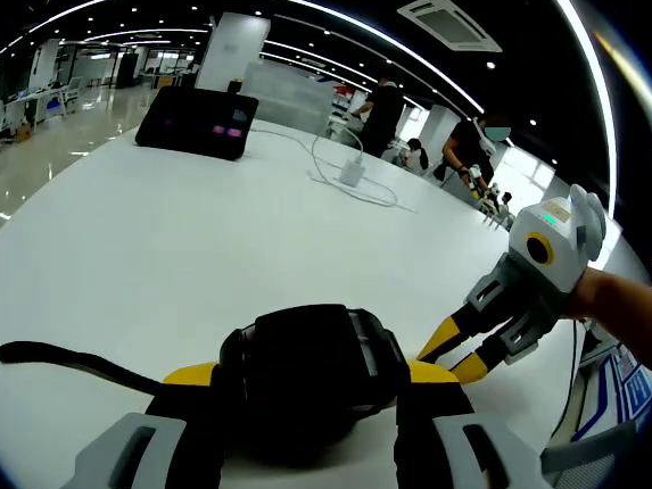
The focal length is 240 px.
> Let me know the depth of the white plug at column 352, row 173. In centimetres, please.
50 centimetres
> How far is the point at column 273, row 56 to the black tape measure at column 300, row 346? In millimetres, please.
7145 millimetres
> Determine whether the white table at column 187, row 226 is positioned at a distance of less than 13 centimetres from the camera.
no
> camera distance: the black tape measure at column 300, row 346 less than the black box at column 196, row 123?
yes
